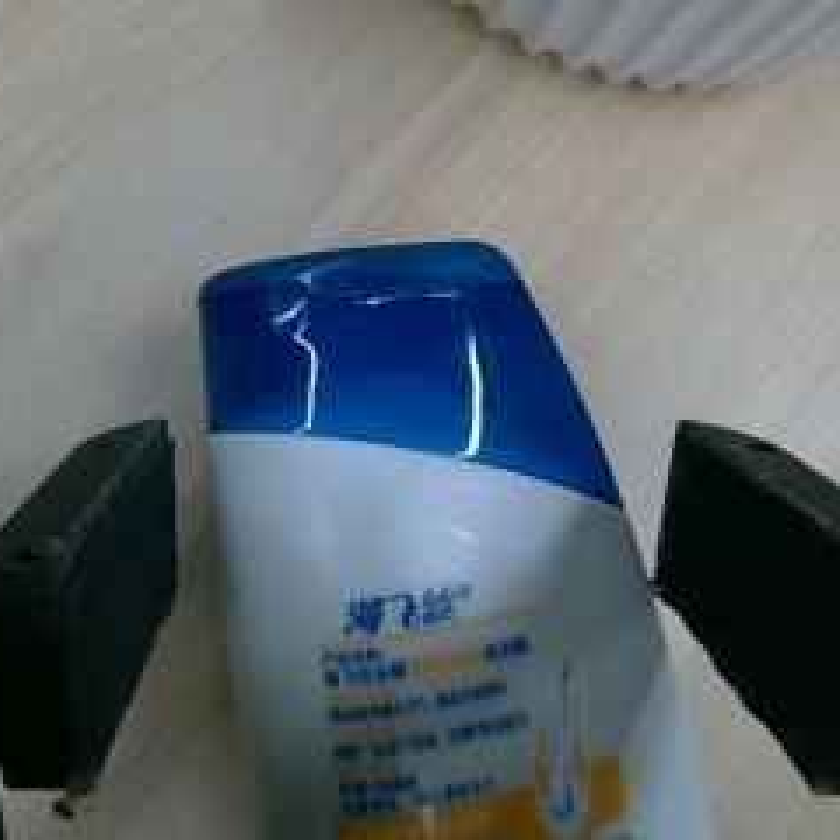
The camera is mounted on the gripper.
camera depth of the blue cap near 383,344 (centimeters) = 8.8
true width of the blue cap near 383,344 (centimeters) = 2.5
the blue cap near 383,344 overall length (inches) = 1.8
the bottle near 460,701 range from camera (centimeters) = 8.4
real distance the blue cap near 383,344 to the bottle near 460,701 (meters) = 0.041
